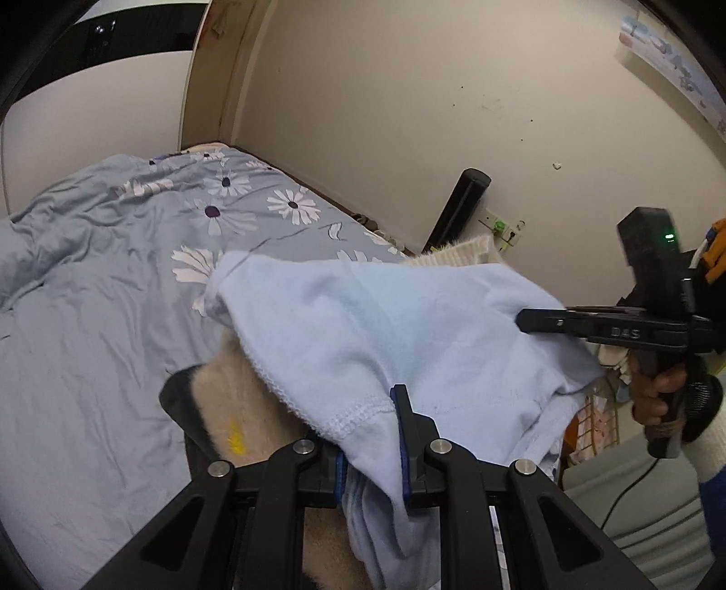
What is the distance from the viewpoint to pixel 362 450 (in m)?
0.08

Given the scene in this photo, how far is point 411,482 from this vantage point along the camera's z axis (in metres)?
0.06

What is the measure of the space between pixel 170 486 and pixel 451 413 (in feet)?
1.20

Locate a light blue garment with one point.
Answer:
[409, 327]

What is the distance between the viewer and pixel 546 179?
3.950 ft

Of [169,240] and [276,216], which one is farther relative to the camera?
[276,216]

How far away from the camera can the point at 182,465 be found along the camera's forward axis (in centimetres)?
27.2

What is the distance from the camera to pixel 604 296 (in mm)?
1269

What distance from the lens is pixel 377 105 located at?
1.55 m

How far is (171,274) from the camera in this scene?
0.43 metres

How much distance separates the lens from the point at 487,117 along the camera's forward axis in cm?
121.5

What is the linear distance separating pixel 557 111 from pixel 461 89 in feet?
1.92

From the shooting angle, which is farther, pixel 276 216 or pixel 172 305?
pixel 276 216

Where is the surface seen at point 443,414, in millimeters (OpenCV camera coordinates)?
(39, 52, 132)

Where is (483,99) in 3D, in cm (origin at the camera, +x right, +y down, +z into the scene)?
(67.6, -122.4, 115.7)

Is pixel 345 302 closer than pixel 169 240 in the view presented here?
Yes

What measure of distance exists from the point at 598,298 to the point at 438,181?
128.7 cm

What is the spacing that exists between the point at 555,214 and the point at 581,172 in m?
0.31
